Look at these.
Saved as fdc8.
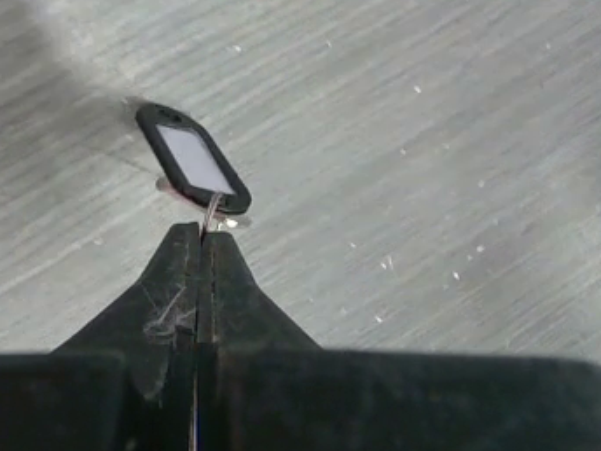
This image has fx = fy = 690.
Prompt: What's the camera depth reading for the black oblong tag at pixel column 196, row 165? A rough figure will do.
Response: About 17 cm.

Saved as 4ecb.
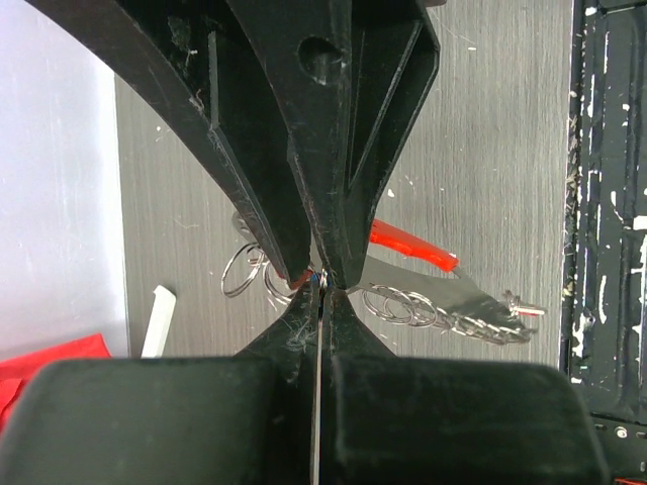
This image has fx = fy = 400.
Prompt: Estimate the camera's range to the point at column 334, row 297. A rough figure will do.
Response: About 12 cm.

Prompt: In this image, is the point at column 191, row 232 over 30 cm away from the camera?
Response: Yes.

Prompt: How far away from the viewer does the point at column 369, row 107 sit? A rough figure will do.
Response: About 11 cm.

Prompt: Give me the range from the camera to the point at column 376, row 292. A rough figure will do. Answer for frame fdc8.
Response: About 25 cm.

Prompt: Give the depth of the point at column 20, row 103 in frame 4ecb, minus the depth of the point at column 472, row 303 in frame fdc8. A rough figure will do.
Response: 32 cm.

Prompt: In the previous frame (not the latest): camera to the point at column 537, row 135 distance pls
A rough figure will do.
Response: About 26 cm.

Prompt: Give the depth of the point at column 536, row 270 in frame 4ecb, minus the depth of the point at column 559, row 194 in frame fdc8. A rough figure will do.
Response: 15 cm.

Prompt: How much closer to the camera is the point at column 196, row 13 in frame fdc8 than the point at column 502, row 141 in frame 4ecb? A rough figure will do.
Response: 25 cm.

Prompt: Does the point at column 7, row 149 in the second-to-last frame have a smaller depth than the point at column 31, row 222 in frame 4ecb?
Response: Yes.

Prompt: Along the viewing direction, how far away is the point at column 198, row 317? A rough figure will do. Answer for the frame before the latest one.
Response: About 9 cm.

